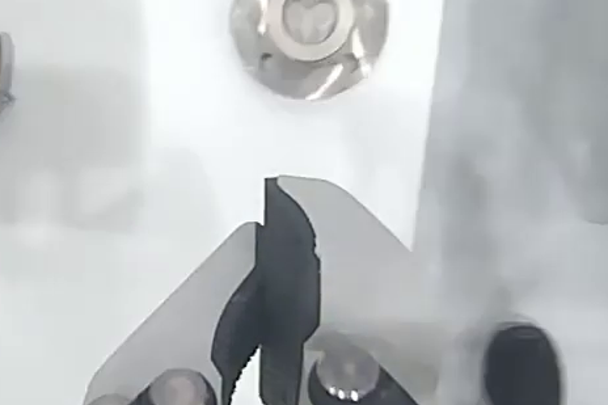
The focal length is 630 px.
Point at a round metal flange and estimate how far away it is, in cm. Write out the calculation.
Pixel: (309, 8)
Endpoints: (229, 19), (387, 19)
Span in the image = 387 - 229 = 158 px
Actual span ≈ 5.7 cm
Distance = focal length × actual span / span in the image = 630 × 5.7 / 158 = 22.7 cm
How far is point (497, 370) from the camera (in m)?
0.841
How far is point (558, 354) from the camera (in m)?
0.869
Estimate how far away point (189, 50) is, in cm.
23.6
